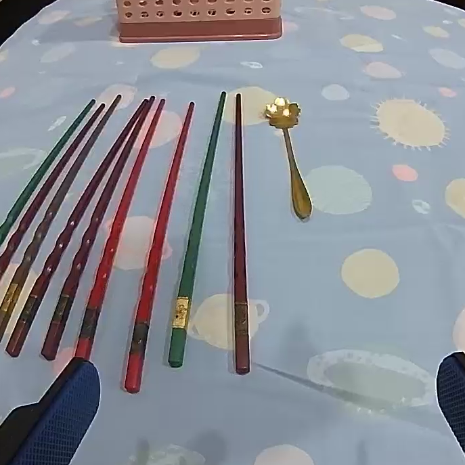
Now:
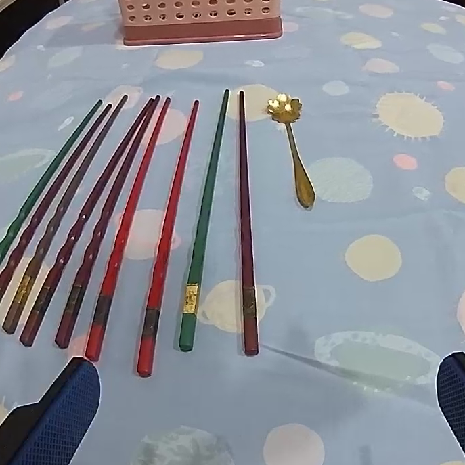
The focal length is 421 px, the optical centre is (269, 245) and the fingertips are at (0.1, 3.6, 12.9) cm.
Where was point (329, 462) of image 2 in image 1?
out of view
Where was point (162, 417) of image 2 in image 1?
[150, 434]
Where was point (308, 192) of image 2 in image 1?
[305, 202]
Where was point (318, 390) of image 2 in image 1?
[311, 410]
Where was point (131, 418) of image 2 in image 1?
[118, 434]
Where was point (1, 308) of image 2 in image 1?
out of view
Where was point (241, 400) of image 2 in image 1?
[232, 418]
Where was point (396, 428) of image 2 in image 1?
[391, 450]
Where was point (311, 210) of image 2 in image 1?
[307, 222]
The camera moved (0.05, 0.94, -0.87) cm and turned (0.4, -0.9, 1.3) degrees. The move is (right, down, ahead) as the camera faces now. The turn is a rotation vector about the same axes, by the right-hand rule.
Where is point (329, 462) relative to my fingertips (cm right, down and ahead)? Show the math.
Same point in image 1: out of view, so can't triangulate
Estimated depth: about 18.5 cm
Right of the camera: about 3.0 cm
Down from the camera: about 10.7 cm
Offset = (right, down, depth) - fingertips = (3.0, 10.7, 18.5) - (0.1, 3.6, 12.9) = (2.9, 7.1, 5.6) cm
If I closed now, would that point be between the fingertips? no
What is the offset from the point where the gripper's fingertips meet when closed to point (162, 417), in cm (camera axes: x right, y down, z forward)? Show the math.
Same point in image 1: (150, 434)
Lens distortion: too large to triangulate
Estimated depth: about 19.8 cm
Right of the camera: about -5.5 cm
Down from the camera: about 8.9 cm
Offset = (right, down, depth) - fingertips = (-5.5, 8.9, 19.8) - (0.1, 3.6, 12.9) = (-5.6, 5.3, 6.9) cm
If I closed now, would that point be between the fingertips? no
